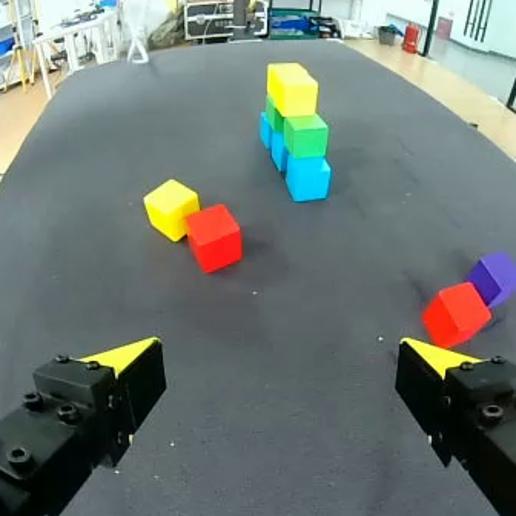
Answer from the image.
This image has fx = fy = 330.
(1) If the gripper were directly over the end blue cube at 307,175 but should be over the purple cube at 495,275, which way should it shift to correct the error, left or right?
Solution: Right.
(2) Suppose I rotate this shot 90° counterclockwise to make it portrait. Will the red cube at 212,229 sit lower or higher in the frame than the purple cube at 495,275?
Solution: Lower.
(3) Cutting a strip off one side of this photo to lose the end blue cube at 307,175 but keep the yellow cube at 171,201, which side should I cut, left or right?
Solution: Right.
